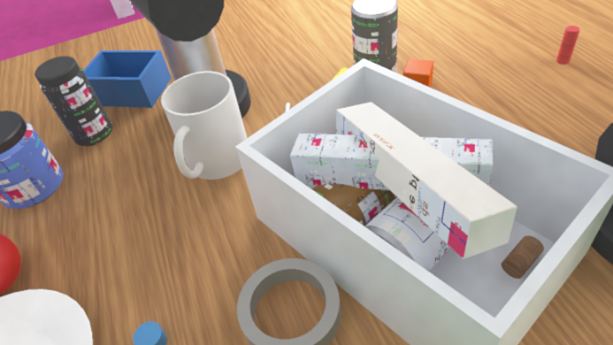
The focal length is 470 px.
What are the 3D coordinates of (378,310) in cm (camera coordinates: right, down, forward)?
(6.9, 13.4, 46.0)

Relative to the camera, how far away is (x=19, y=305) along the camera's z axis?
1.679ft

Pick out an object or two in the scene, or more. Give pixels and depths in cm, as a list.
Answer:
- cap (149, 339): 46.5 cm
- can (375, 30): 65.8 cm
- cylinder (522, 256): 47.1 cm
- mug (205, 127): 56.9 cm

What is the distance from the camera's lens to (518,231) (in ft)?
1.701

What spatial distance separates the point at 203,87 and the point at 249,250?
23.2 centimetres

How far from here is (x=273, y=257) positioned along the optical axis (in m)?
0.535

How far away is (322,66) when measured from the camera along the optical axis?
0.786m

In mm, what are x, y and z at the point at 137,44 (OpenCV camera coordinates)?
(-329, -249, 913)

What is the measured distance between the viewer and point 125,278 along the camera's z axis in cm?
54.0

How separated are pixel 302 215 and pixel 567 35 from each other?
49.8 centimetres

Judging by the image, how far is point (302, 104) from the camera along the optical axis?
527 mm

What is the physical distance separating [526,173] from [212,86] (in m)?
0.394

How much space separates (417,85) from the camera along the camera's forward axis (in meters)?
0.527

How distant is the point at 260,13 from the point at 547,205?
2.194 ft

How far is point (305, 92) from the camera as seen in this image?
0.742 metres
